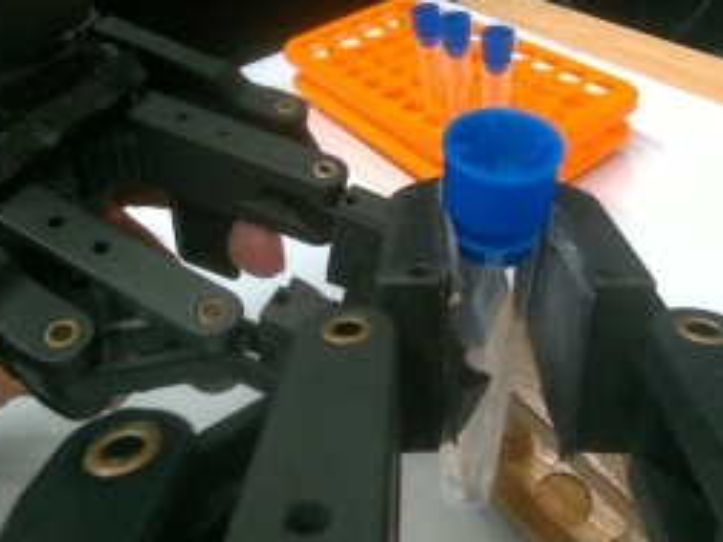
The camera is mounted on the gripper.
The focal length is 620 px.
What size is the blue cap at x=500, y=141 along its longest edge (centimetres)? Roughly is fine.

2 cm

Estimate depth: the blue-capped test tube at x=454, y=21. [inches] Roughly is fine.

12 in

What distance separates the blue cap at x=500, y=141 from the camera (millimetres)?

74 mm

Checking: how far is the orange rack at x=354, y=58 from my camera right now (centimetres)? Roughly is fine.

45 cm

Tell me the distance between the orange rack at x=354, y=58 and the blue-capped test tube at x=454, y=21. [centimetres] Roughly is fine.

15 cm

